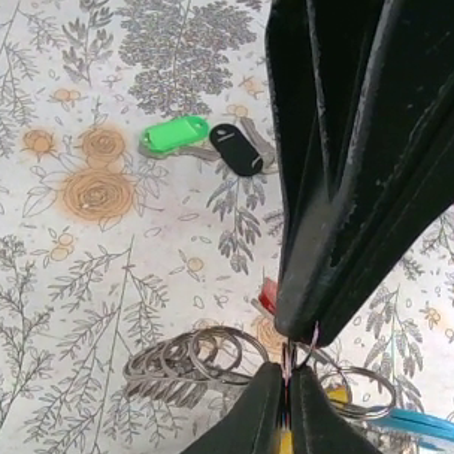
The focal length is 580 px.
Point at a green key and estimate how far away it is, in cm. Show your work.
Pixel: (179, 132)
Edge pixels: (144, 144), (208, 124)
Apparent size = sqrt((208 - 144)**2 + (144 - 124)**2) = 67 px
True size ~ 4.7 cm
Depth = focal length * true size / apparent size = 580 * 4.7 / 67 = 40.7 cm
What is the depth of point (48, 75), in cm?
39.4
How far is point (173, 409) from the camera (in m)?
0.296
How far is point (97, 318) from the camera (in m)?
0.313
